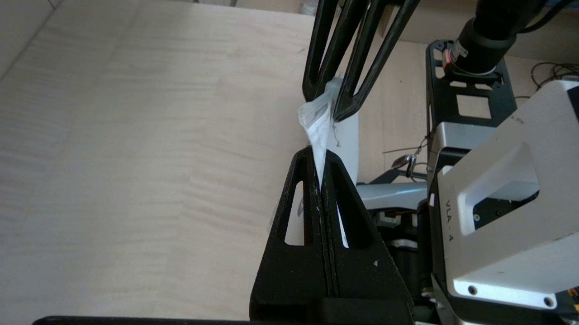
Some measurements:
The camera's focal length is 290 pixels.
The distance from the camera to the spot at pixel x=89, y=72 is 32.9 cm.
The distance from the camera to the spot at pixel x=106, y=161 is 27.9 cm.
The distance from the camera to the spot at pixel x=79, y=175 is 27.1 cm.
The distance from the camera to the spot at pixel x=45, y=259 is 23.5 cm.
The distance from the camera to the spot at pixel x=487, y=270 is 34.7 cm.
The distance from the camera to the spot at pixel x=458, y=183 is 42.5 cm.
